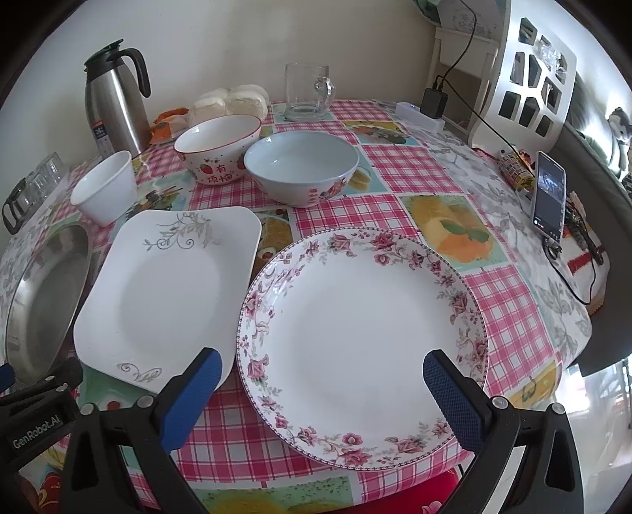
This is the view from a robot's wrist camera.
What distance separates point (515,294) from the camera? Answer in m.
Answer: 0.206 m
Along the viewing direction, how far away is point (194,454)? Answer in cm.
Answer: 11.9 cm
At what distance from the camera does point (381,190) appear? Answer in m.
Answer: 0.278 m
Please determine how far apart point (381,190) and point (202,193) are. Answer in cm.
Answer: 22.3 cm
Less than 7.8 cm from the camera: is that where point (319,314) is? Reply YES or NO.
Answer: NO
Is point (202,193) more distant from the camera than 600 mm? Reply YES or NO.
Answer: NO
